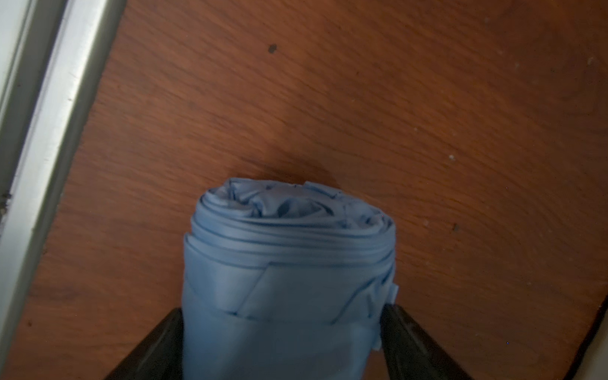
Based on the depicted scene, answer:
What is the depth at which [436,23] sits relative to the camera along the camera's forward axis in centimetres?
10.6

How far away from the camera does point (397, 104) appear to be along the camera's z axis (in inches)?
4.33

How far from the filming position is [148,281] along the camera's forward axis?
3.91 inches

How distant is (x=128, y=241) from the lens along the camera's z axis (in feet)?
0.308

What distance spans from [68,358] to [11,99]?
9.5 centimetres

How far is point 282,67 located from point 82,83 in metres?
0.069

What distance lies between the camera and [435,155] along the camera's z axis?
0.396 feet

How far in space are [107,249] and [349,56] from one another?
11.7 centimetres

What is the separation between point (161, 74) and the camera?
85 millimetres

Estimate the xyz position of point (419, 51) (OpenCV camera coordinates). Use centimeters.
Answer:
(4.9, -5.5, 10.7)

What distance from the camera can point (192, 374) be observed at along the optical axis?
0.073 metres

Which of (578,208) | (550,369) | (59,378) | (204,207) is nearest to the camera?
(204,207)

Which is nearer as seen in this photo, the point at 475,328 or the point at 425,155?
the point at 425,155

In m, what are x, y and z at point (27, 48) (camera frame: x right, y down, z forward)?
(-0.090, -0.043, 0.075)

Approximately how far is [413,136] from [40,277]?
0.160 metres

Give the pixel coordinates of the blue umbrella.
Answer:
(287, 255)

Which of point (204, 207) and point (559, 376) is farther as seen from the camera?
point (559, 376)

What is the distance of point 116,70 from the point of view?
81 millimetres
